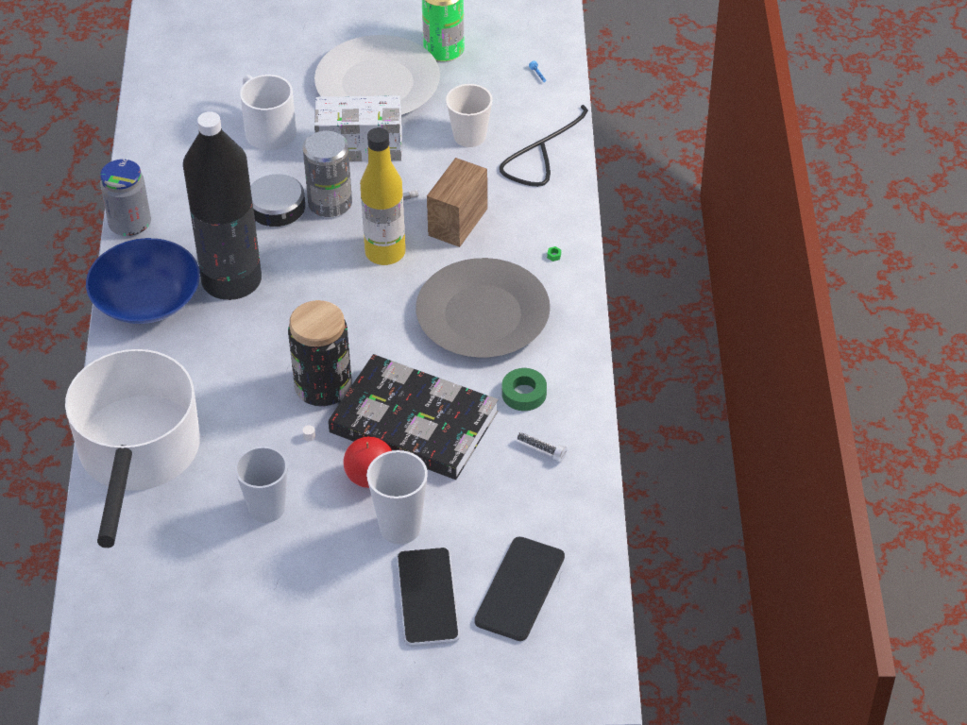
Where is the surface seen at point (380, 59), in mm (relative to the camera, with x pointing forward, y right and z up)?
(3391, -165, 484)

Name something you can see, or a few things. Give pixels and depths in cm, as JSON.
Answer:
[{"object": "cup", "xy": [398, 494], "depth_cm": 278.2}]

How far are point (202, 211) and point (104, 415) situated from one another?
311mm

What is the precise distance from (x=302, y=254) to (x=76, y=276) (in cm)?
114.0

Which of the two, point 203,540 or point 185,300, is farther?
point 185,300

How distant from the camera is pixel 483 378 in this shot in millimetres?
2959

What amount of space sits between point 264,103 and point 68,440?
2.925 ft

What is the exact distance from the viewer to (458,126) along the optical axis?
3.229 meters

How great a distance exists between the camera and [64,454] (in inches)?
151.23

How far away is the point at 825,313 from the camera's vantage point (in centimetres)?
288.0

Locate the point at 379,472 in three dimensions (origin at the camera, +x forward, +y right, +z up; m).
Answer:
(2.738, -0.134, -0.142)

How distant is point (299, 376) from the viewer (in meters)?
2.888

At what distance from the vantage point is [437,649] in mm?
2668

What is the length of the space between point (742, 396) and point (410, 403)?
0.950 meters

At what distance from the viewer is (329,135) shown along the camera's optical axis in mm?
3105

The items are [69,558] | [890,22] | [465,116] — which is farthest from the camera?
[890,22]

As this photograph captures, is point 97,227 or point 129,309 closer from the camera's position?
point 129,309

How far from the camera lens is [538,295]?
3041 mm
